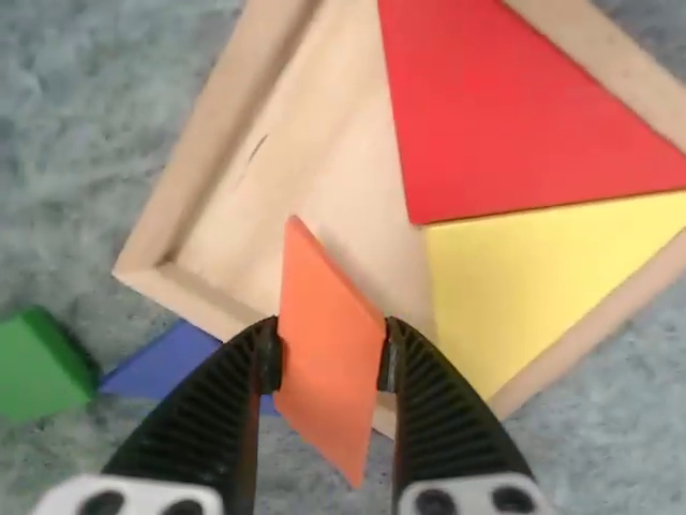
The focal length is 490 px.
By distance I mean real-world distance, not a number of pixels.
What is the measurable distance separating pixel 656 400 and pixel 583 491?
53mm

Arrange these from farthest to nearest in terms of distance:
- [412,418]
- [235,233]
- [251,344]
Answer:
[235,233] → [251,344] → [412,418]

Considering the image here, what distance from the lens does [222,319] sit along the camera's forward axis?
152 millimetres

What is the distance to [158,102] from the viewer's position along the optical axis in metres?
0.125

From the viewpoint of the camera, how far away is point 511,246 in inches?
5.24

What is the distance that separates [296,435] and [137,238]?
9.6 centimetres

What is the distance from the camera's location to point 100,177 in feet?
0.443

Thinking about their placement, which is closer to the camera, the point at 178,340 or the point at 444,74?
the point at 444,74

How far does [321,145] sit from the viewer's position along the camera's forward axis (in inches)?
4.97

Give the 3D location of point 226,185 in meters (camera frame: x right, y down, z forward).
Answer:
(-0.030, -0.018, 0.132)

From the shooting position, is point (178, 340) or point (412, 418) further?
point (178, 340)

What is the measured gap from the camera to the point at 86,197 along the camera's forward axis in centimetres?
13.8

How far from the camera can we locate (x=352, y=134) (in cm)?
12.5

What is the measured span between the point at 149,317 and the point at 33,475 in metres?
0.102

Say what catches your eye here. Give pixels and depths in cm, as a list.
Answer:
- tray (205, 173): 12.8 cm
- red triangle (504, 107): 11.6 cm
- yellow triangle (536, 279): 13.8 cm

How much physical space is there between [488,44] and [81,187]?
0.368ft

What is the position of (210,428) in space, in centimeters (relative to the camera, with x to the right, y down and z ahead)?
(-2.3, 3.2, 8.9)

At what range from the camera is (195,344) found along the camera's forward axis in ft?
0.513
